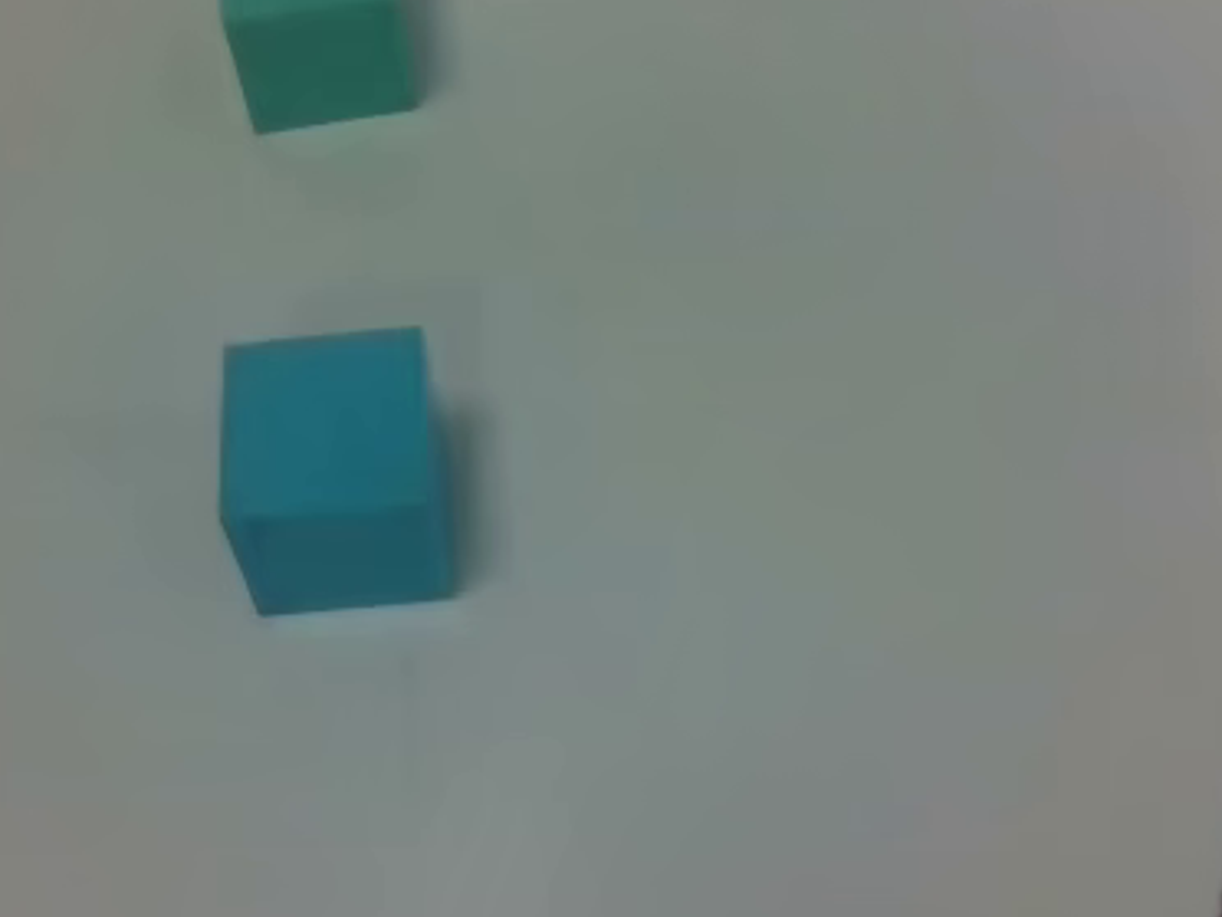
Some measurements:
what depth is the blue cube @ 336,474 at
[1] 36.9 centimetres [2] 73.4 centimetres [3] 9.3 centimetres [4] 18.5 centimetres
[1]
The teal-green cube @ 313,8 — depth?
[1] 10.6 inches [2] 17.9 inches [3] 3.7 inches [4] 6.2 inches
[2]
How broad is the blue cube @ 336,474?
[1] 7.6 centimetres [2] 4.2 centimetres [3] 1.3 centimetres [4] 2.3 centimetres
[2]
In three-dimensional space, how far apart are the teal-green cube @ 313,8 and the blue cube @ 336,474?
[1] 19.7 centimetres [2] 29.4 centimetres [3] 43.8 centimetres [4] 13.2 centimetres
[4]
